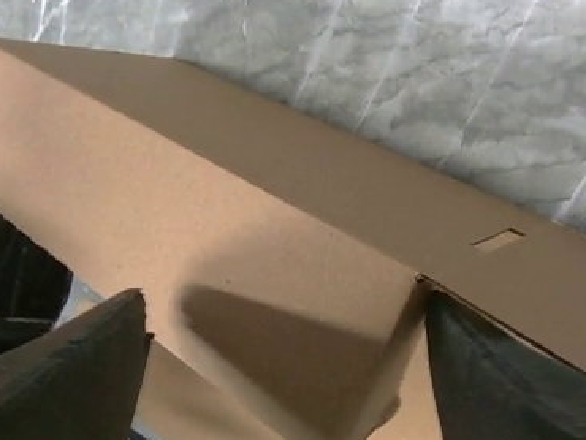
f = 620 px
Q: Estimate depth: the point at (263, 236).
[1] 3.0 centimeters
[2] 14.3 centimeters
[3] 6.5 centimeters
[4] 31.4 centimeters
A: [2]
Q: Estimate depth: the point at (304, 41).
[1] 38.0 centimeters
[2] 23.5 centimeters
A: [2]
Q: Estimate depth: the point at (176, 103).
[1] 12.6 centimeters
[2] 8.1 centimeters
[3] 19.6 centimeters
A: [3]
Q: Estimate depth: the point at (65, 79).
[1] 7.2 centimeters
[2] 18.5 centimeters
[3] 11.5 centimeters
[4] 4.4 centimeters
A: [2]
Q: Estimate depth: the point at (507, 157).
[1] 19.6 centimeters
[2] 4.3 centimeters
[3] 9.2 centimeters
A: [1]
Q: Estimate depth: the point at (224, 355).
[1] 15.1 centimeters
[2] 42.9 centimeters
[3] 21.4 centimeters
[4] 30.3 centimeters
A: [1]
